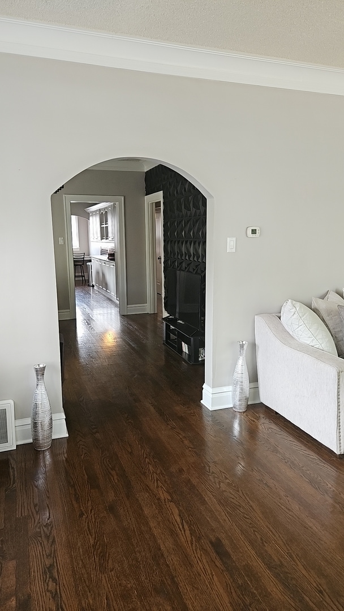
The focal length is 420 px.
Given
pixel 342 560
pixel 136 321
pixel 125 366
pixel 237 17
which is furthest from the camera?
pixel 136 321

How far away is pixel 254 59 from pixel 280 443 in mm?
2751

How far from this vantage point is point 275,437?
3.00 m

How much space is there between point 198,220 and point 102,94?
2209 mm

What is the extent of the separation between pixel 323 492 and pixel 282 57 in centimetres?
295

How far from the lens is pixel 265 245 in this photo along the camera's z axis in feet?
11.3

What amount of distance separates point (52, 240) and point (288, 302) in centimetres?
180

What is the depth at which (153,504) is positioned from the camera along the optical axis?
227 centimetres

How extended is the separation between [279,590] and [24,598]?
1031mm

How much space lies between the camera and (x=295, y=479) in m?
2.49

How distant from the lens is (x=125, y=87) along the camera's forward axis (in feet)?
9.51

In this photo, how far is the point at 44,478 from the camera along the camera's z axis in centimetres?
252

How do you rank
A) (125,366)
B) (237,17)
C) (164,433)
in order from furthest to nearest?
(125,366) → (164,433) → (237,17)

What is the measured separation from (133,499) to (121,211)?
18.4 feet

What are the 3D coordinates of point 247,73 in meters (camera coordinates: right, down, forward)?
(0.56, -1.73, 3.15)

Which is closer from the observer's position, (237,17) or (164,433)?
(237,17)

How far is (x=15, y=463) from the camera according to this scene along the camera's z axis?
8.86 feet

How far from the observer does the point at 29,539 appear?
2037 mm

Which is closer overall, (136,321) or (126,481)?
(126,481)

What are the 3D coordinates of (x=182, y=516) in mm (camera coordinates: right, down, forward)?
(54, 1088, 2182)

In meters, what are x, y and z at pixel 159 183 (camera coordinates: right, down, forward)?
(-0.20, -1.89, 6.53)

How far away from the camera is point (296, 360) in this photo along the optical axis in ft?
9.67

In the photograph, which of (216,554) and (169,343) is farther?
(169,343)
